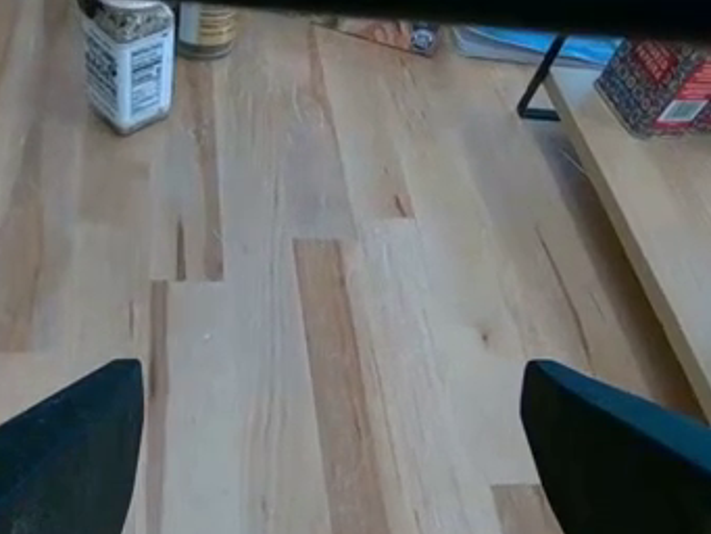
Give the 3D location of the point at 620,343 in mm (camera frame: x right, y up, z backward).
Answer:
(164, -48, -443)

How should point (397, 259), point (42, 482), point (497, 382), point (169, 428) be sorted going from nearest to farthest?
point (42, 482) → point (169, 428) → point (497, 382) → point (397, 259)

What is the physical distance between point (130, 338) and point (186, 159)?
0.463ft

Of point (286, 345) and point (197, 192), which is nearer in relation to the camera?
point (286, 345)

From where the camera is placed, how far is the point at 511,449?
1.237 feet

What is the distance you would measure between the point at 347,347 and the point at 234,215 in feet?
0.367

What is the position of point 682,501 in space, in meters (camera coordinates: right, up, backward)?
(0.034, -0.025, -0.075)

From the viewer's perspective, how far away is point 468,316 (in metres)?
0.424

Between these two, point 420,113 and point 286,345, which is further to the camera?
point 420,113

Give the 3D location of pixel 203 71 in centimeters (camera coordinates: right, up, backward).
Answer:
(-11.5, 14.6, -49.6)

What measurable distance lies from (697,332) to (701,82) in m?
0.177

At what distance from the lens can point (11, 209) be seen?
379 millimetres

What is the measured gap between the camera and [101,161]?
41.9 cm

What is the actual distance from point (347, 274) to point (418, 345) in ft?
0.200

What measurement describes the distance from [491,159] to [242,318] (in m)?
0.242

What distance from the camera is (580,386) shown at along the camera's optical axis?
0.096 metres

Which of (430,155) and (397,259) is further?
(430,155)

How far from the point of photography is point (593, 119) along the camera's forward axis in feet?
1.646

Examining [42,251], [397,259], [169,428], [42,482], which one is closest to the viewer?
[42,482]

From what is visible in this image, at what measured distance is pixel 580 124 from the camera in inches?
19.49

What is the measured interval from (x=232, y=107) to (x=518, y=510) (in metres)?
0.321

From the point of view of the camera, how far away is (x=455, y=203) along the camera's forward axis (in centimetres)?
48.1

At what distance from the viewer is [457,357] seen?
0.403 meters
